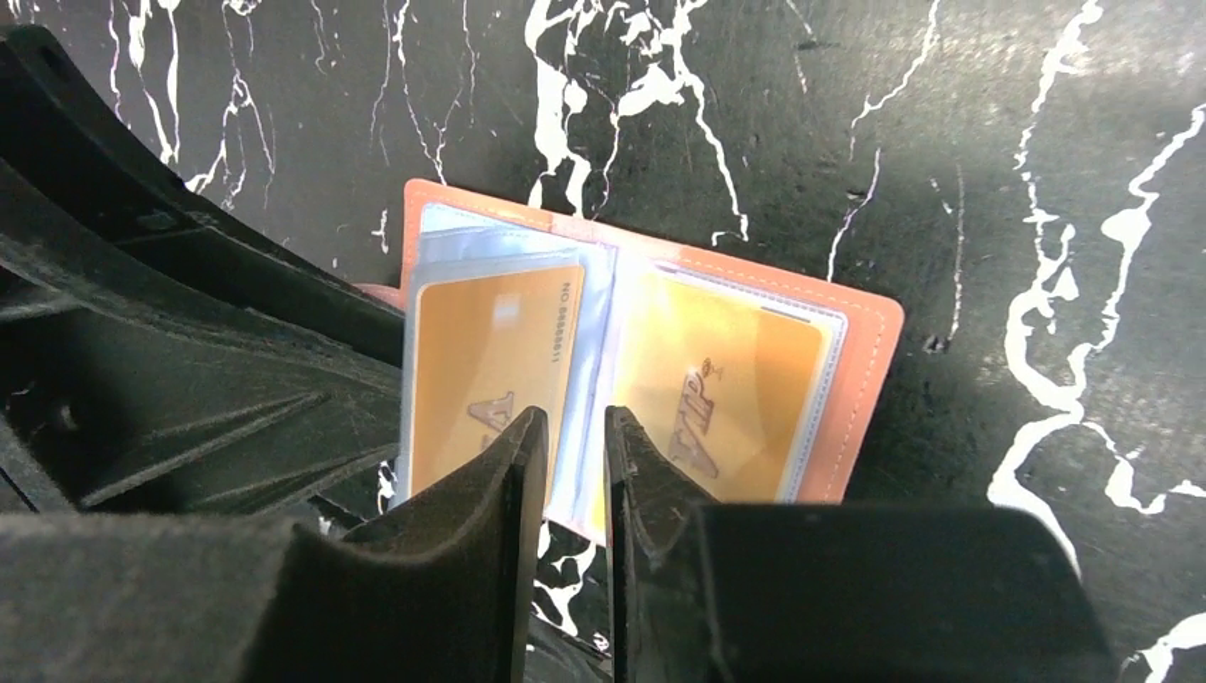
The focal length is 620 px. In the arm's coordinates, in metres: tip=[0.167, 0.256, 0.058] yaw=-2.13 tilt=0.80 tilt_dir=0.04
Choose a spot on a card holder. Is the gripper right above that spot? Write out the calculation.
Card holder: pixel (734, 347)
Where the gripper would land: (638, 382)
Gap right in the image ≈ 0.028 m
Gap up in the image ≈ 0.014 m
Image right, in the arm's axes = (cos(yaw), sin(yaw)) = (cos(-2.13), sin(-2.13)) = (-0.531, -0.848)
Image up, in the arm's axes = (-sin(yaw), cos(yaw)) = (0.848, -0.531)
Move = gap right × image right + gap up × image up = 0.028 × (-0.531, -0.848) + 0.014 × (0.848, -0.531) = (-0.003, -0.031) m
Goal = tip + move = (0.167, 0.256) + (-0.003, -0.031) = (0.164, 0.225) m
Length of the move = √((-0.003)² + (-0.031)²) = 0.031 m
Lined up (within 0.02 m)? 0.031 ≥ 0.02, so no
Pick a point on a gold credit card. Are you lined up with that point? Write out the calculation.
Gold credit card: pixel (495, 320)
Where the gripper would land: (638, 382)
Gap right in the image ≈ -0.022 m
Gap up in the image ≈ 0.023 m
Image right, in the arm's axes = (cos(yaw), sin(yaw)) = (cos(-2.13), sin(-2.13)) = (-0.531, -0.848)
Image up, in the arm's axes = (-sin(yaw), cos(yaw)) = (0.848, -0.531)
Move = gap right × image right + gap up × image up = -0.022 × (-0.531, -0.848) + 0.023 × (0.848, -0.531) = (0.031, 0.006) m
Goal = tip + move = (0.167, 0.256) + (0.031, 0.006) = (0.198, 0.262) m
Length of the move = √(0.031² + 0.006²) = 0.032 m
Lined up (within 0.02 m)? 0.032 ≥ 0.02, so no
